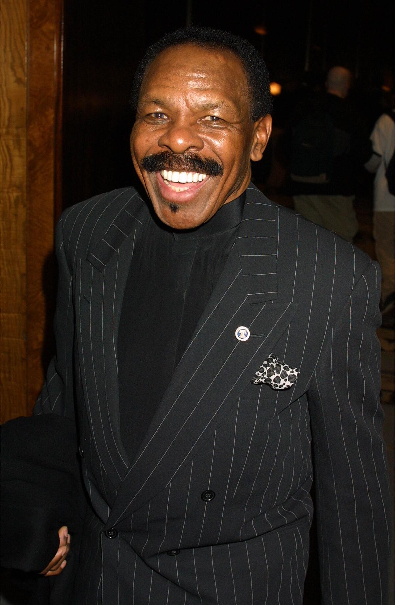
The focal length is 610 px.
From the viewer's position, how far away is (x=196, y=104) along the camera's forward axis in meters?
1.28

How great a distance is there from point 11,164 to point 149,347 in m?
1.57

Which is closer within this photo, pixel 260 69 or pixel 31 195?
pixel 260 69

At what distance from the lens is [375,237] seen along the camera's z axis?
6.04 meters

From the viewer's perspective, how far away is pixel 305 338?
4.26ft

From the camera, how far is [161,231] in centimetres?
155

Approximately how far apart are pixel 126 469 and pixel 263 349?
399 mm

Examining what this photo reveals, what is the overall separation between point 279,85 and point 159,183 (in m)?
6.83

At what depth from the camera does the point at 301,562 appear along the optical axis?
142cm

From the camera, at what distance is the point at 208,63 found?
129 cm

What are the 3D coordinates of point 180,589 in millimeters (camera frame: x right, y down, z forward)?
(-38, 629, 1339)

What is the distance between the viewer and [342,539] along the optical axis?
1.35 m

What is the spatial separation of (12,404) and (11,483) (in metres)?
1.63

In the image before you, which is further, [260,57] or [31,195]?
[31,195]

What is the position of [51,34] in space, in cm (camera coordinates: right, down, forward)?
(-59, -108, 246)

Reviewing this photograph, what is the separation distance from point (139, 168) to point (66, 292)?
45 centimetres

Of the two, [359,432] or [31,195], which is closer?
[359,432]

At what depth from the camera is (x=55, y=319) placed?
1711 mm

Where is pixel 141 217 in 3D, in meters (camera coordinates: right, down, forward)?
(-0.15, -0.22, 1.60)

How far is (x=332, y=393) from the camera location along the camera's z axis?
1299mm

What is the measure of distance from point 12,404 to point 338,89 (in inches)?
168
